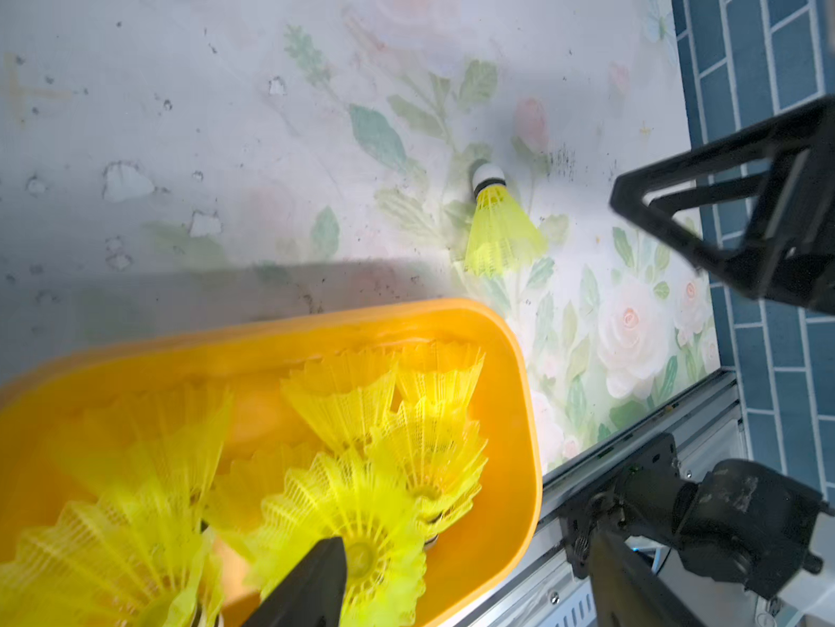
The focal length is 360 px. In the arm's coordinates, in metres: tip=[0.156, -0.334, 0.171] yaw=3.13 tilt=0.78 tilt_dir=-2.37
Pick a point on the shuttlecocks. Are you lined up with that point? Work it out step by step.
Shuttlecocks: at (349, 495)
Going straight down, the gripper lands at: (351, 456)
Error right in the picture ≈ -0.003 m
Error up in the picture ≈ -0.015 m
Picture right, in the arm's axes = (cos(yaw), sin(yaw)) = (cos(3.13), sin(3.13)) = (-1.000, 0.012)
Picture up, in the arm's axes = (-sin(yaw), cos(yaw)) = (-0.012, -1.000)
Move = error right · picture right + error up · picture up = -0.003 · (-1.000, 0.012) + (-0.015) · (-0.012, -1.000) = (0.003, 0.015) m
Goal = tip + move = (0.156, -0.334) + (0.003, 0.015) = (0.159, -0.319) m
Length of the move = √(0.003² + 0.015²) = 0.015 m
Lined up (within 0.02 m)? 0.015 < 0.02, so yes
